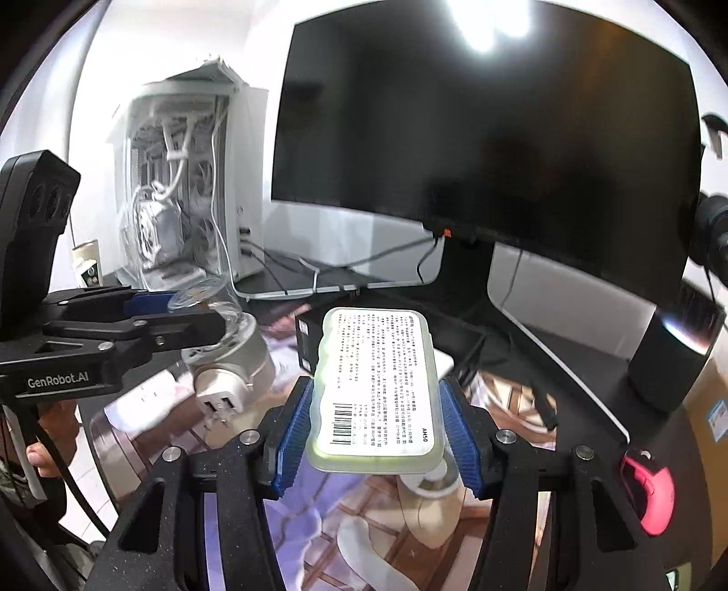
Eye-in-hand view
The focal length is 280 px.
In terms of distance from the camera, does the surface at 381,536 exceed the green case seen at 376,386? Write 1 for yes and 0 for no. 1
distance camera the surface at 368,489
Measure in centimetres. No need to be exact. Maybe 20 cm.
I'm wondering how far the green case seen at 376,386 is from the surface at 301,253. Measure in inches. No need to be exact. 34 in
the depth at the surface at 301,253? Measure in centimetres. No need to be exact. Looks like 89 cm.
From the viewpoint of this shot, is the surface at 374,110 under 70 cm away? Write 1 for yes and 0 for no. 1
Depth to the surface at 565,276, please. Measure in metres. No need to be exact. 0.52 m or so.
